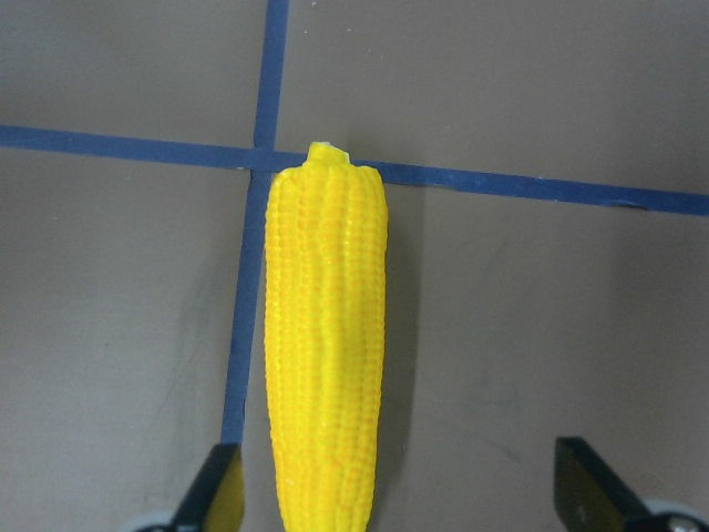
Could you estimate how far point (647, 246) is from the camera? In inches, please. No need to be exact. Approximately 9 inches
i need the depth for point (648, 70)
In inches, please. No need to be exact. Approximately 9 inches
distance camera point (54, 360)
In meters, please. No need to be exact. Approximately 0.24 meters
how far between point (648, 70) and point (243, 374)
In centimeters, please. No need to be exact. Approximately 23 centimeters
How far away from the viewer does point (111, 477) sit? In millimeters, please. Approximately 237 millimeters
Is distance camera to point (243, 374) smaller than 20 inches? Yes
